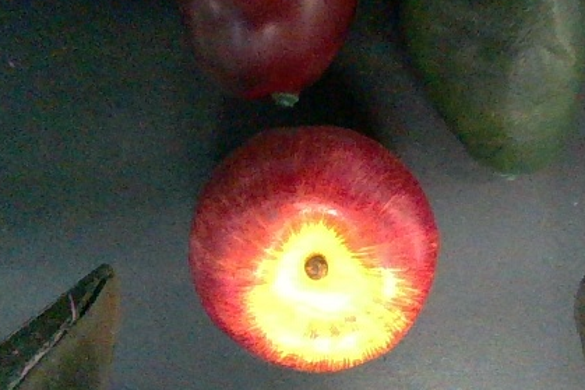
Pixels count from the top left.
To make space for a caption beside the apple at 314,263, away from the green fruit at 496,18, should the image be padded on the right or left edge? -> left
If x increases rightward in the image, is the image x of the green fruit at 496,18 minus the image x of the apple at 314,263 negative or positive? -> positive
